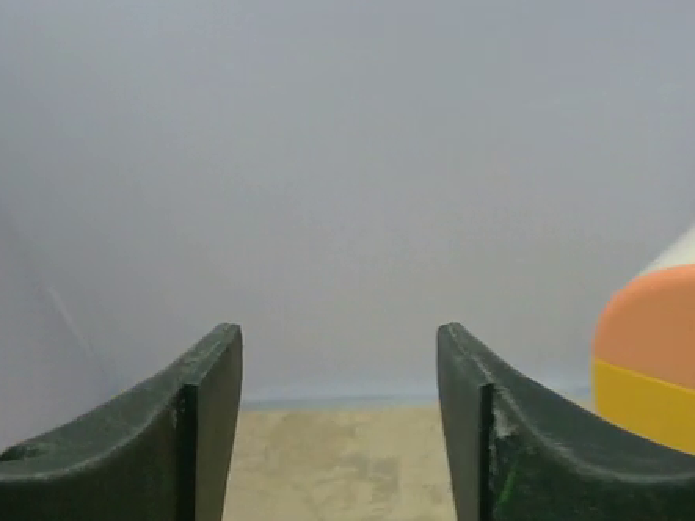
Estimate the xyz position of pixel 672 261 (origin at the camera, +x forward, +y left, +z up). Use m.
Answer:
(0.323, -0.171, 0.000)

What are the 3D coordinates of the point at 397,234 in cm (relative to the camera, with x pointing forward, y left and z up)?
(59.5, -4.8, 2.5)

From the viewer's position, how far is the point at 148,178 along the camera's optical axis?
667 mm

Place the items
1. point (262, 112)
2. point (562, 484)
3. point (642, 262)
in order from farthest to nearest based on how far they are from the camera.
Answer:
point (262, 112) > point (642, 262) > point (562, 484)

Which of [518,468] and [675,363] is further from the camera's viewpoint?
[675,363]

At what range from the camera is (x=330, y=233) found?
622 millimetres

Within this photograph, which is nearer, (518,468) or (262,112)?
(518,468)

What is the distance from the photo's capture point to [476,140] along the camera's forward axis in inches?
20.51

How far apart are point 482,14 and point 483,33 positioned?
1.4 centimetres

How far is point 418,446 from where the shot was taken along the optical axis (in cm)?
61.1

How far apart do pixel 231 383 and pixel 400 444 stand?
51.9 cm

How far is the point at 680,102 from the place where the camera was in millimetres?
455

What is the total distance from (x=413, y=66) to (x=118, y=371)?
61.2cm

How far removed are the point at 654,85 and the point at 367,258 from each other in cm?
29.4

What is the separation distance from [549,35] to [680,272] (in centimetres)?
23.2

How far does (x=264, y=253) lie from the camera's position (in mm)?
664

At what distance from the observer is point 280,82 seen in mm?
555

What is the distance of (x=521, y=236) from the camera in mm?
552

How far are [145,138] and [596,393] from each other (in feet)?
1.617

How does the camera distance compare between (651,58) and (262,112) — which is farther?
(262,112)

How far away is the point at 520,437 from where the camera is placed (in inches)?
3.24

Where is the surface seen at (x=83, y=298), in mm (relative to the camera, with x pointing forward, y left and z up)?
(812, 350, -51)

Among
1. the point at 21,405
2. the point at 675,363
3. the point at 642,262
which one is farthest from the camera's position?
the point at 21,405
